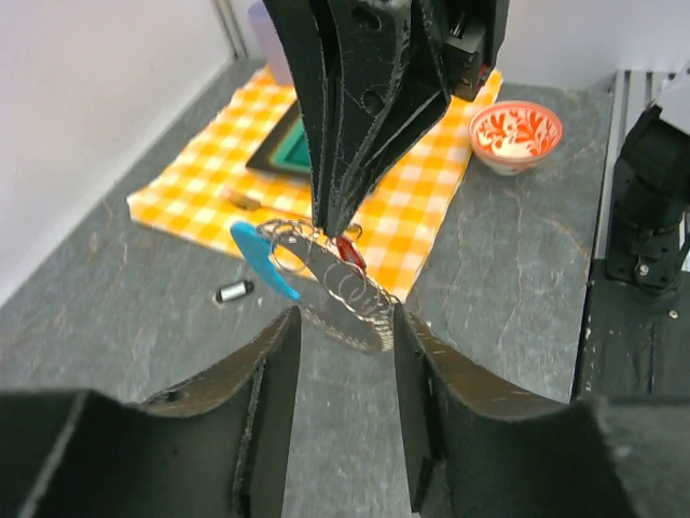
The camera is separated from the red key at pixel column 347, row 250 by 20.9 centimeters.
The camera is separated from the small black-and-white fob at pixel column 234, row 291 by 52.3 centimeters.
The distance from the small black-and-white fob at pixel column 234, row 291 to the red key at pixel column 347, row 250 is 34.7 centimeters.
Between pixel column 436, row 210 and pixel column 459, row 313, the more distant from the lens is pixel column 436, row 210.
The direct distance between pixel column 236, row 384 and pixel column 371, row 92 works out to 9.5 centimeters.
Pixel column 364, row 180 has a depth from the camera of 18.7 centimeters.
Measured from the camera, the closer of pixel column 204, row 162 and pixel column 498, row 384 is pixel column 498, row 384.
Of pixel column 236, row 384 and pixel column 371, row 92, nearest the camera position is pixel column 236, row 384.
